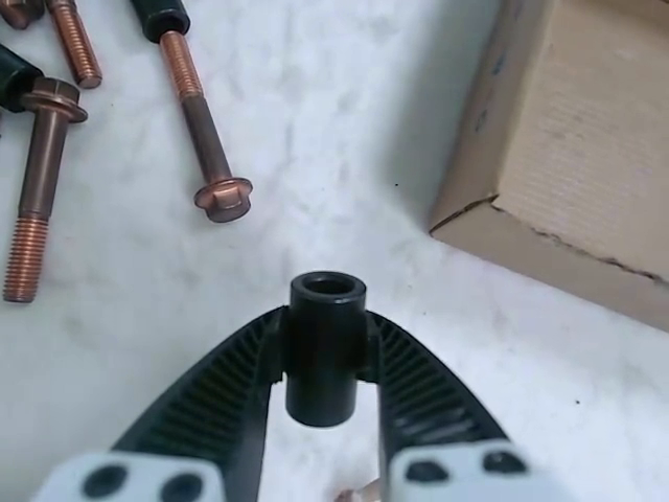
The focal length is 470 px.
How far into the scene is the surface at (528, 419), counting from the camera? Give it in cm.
17.5 centimetres
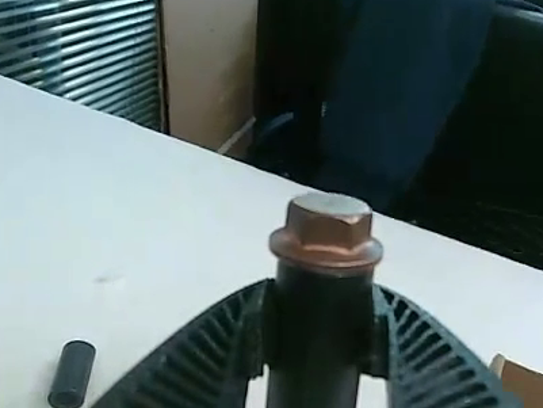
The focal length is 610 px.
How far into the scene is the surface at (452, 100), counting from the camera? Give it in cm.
56.0 centimetres
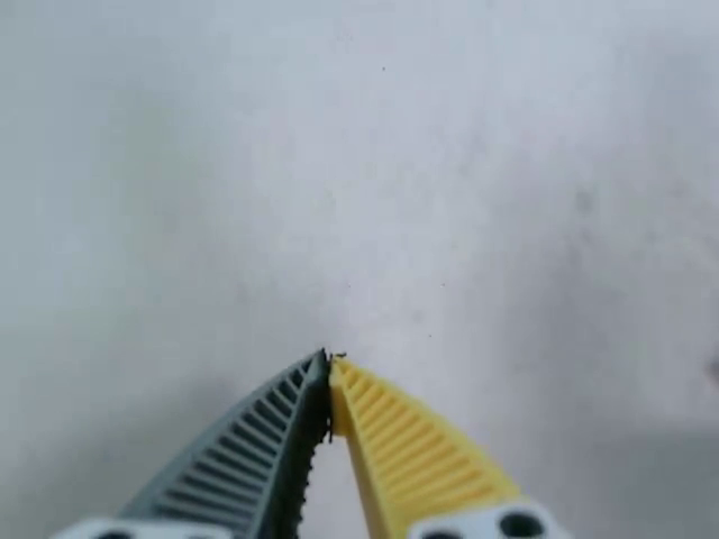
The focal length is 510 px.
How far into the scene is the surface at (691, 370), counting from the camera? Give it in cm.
15.9 centimetres
